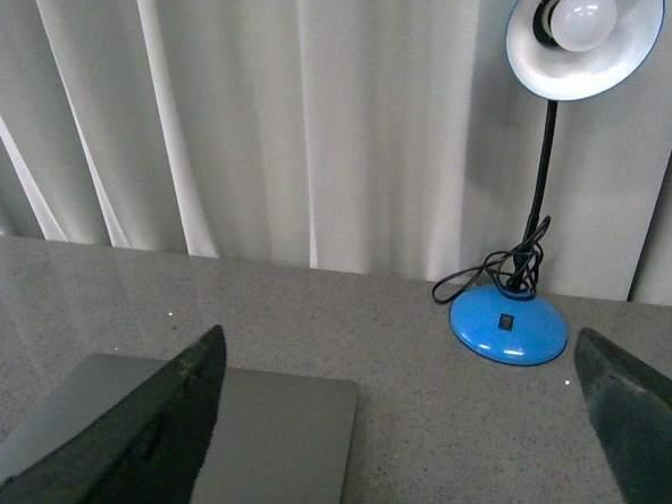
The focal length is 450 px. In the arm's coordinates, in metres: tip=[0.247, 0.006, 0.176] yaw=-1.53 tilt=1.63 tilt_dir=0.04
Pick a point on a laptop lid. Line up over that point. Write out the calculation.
Laptop lid: pixel (280, 437)
Going straight down, the gripper lands: below the picture
Gap right in the picture ≈ -0.082 m
Gap up in the picture ≈ 0.205 m
Picture right, in the arm's axes = (cos(yaw), sin(yaw)) = (cos(-1.53), sin(-1.53)) = (0.041, -0.999)
Picture up, in the arm's axes = (-sin(yaw), cos(yaw)) = (0.999, 0.041)
Move = gap right · picture right + gap up · picture up = -0.082 · (0.041, -0.999) + 0.205 · (0.999, 0.041) = (0.201, 0.090) m
Target = tip + move = (0.247, 0.006) + (0.201, 0.090) = (0.448, 0.096) m
Length of the move = √(0.201² + 0.090²) = 0.220 m
Lined up before moving (within 0.02 m)? 0.220 ≥ 0.02, so no
